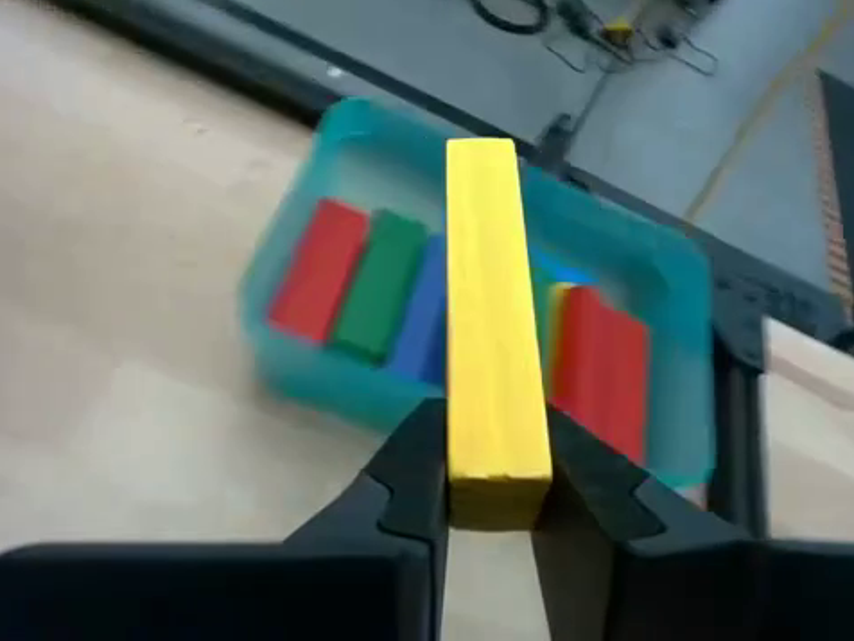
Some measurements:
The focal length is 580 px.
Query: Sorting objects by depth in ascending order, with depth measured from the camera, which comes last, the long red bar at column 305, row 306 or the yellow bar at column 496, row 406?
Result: the long red bar
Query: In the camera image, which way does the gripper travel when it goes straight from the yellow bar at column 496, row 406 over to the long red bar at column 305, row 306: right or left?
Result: left
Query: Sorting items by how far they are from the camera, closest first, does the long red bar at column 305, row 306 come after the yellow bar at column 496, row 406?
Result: yes
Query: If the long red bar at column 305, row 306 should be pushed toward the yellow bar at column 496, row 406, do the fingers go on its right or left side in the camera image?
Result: left
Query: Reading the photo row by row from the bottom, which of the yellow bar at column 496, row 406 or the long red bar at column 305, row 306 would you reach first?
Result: the yellow bar
